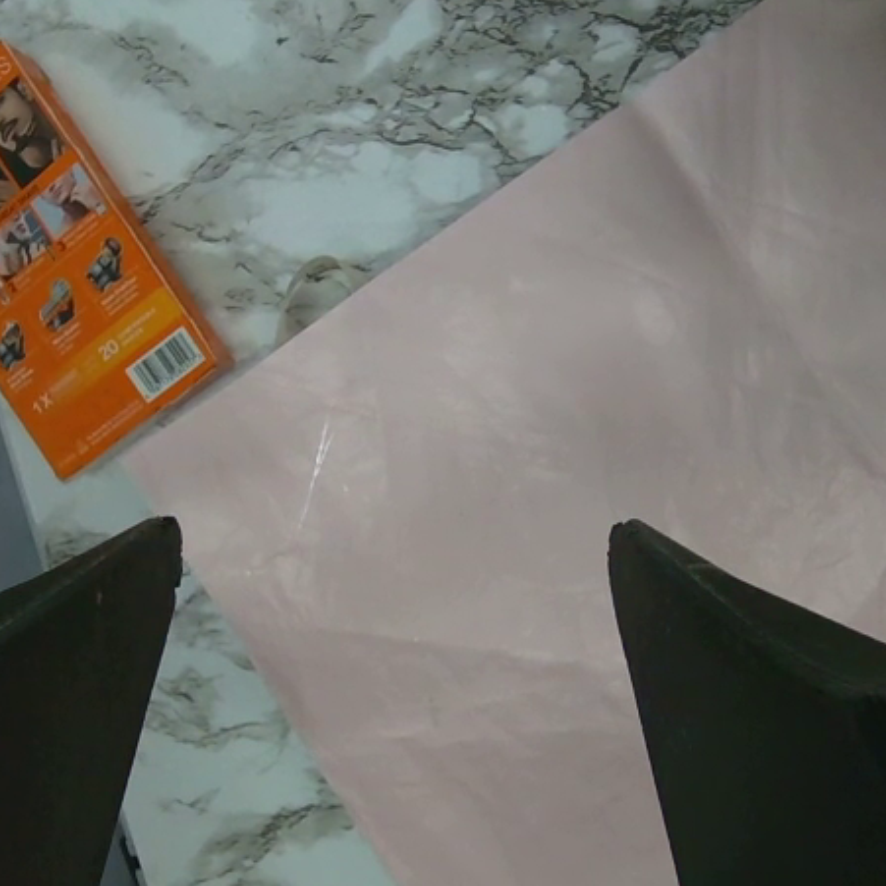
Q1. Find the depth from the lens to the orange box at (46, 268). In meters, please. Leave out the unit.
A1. 0.346

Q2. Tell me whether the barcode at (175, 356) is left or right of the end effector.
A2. left

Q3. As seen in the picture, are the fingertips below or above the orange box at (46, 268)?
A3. below

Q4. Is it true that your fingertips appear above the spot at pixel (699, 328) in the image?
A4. no

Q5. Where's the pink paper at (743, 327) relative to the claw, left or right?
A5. right

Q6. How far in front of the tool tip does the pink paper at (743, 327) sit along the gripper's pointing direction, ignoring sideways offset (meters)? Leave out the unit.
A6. 0.163

